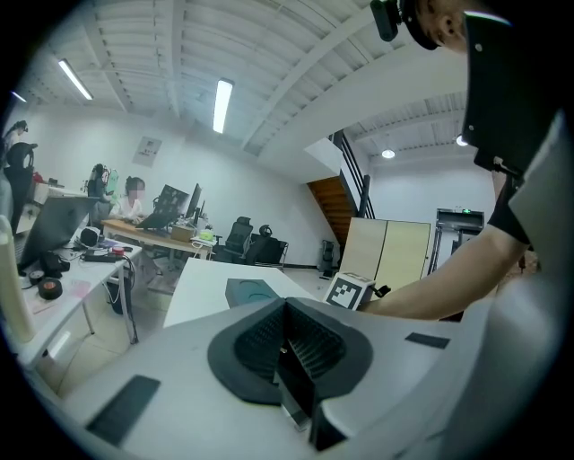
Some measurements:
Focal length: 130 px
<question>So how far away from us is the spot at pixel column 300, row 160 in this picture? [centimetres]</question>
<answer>roughly 307.3 centimetres</answer>
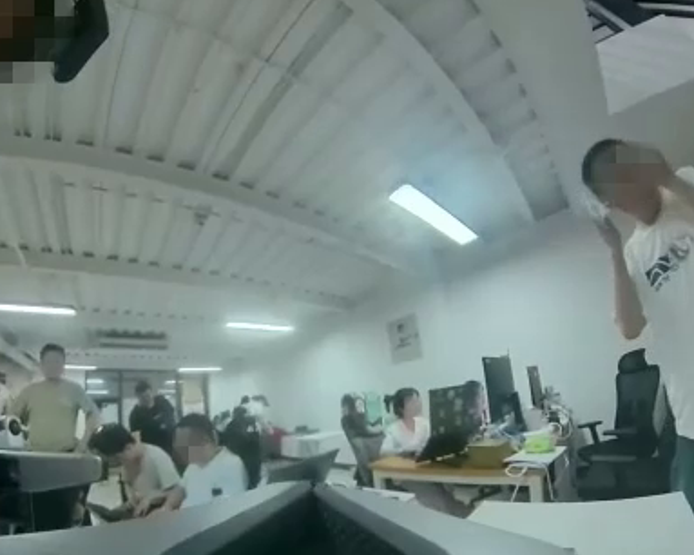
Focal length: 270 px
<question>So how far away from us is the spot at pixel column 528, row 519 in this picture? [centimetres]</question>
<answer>roughly 53.4 centimetres</answer>
